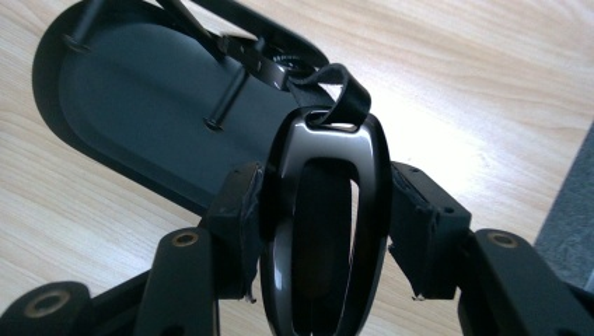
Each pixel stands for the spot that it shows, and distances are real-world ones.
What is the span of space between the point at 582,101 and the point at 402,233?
1.029 ft

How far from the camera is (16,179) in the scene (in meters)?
0.315

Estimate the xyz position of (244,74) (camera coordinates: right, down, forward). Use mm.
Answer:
(-51, -91, 298)

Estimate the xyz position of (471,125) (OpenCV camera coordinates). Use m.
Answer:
(0.164, -0.040, 0.285)

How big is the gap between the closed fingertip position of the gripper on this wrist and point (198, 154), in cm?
21.7

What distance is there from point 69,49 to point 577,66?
49.6cm

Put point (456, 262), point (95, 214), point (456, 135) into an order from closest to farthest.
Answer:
1. point (456, 262)
2. point (456, 135)
3. point (95, 214)

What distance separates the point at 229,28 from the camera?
0.986ft

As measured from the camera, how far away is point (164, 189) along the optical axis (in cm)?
30.2

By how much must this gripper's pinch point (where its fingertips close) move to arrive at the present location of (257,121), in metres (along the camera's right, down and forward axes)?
(-0.047, -0.052, 0.185)

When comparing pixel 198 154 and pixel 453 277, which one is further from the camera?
pixel 198 154

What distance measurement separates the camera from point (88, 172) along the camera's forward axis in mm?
309

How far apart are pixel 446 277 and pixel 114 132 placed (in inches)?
12.96

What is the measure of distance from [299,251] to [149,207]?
0.264m

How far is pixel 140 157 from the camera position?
30.5cm

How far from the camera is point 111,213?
12.08 inches

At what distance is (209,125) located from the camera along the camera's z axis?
0.301m

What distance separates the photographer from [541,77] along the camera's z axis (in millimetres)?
281

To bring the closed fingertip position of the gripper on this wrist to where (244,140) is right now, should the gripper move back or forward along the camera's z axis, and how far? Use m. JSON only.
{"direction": "forward", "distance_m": 0.185}

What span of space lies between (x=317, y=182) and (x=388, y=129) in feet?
0.738

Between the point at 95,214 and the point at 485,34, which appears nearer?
the point at 485,34

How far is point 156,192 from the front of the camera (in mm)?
303

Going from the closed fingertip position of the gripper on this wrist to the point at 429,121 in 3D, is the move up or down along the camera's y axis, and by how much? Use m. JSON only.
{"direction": "up", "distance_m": 0.051}

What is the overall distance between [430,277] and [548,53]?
0.319 metres

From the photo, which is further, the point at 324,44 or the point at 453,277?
the point at 324,44

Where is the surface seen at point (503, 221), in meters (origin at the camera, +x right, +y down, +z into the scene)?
(0.192, 0.050, 0.281)

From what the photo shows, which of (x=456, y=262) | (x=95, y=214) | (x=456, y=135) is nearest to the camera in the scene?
(x=456, y=262)
